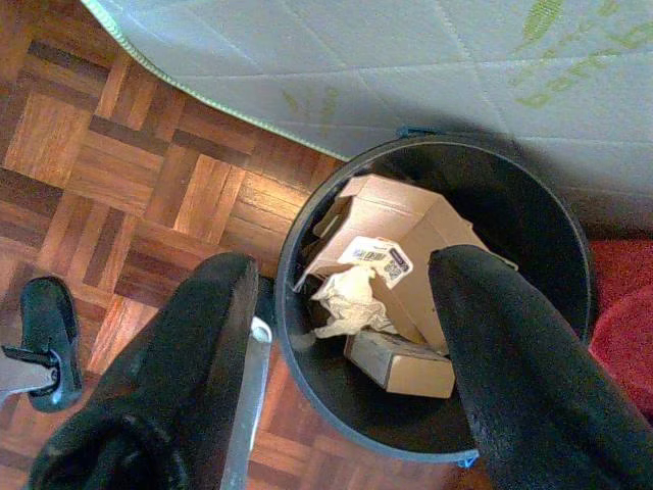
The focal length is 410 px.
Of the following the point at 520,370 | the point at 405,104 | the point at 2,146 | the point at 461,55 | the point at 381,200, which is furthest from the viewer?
the point at 2,146

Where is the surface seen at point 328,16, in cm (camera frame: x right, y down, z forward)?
(0.1, -15.9, 28.9)

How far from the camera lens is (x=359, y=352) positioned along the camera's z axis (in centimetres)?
50.9

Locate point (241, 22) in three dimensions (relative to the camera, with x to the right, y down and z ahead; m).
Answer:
(-0.072, -0.185, 0.347)

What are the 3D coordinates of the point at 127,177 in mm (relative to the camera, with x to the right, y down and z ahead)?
(-311, -102, 642)

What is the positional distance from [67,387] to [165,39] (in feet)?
1.753

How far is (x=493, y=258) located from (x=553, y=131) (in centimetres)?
29.7

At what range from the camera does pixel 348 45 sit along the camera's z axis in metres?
0.317

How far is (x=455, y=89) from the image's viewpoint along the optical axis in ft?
1.059

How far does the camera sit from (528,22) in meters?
0.227

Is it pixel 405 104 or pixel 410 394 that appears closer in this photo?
pixel 405 104

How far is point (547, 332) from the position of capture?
0.066 metres

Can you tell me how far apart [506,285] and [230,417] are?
0.059m

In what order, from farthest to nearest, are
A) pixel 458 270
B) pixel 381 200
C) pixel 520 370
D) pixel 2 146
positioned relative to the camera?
pixel 2 146 → pixel 381 200 → pixel 458 270 → pixel 520 370

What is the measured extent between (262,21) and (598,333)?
0.407 m

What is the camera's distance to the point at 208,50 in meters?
0.434

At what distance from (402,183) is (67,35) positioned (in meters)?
0.575

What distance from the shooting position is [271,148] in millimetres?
648

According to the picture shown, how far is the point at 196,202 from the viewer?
2.129ft

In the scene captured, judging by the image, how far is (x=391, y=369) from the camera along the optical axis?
460mm

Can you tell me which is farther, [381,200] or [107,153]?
[107,153]

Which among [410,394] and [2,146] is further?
[2,146]

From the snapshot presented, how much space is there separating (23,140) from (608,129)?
752 millimetres
